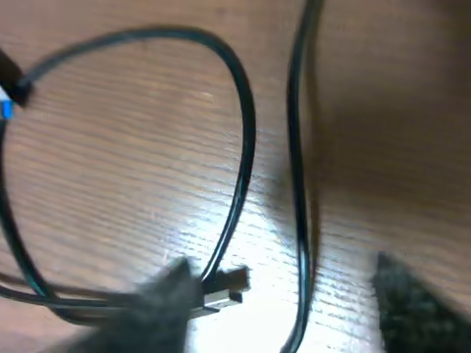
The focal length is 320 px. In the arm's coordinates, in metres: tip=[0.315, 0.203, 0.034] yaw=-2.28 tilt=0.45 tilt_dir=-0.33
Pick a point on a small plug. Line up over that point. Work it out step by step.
Small plug: at (223, 284)
Where the gripper would land: (294, 255)
Gap right in the image: about -0.032 m
Gap up in the image: about -0.016 m
Image right, in the arm's axes = (cos(yaw), sin(yaw)) = (cos(-2.28), sin(-2.28)) = (-0.651, -0.759)
Image up, in the arm's axes = (-sin(yaw), cos(yaw)) = (0.759, -0.651)
Move = gap right * image right + gap up * image up = -0.032 * (-0.651, -0.759) + (-0.016) * (0.759, -0.651) = (0.009, 0.035) m
Goal = tip + move = (0.315, 0.203) + (0.009, 0.035) = (0.324, 0.238) m
Distance to move = sqrt(0.009^2 + 0.035^2) = 0.036 m
Lined up before the move (within 0.02 m)? 0.036 >= 0.02, so no
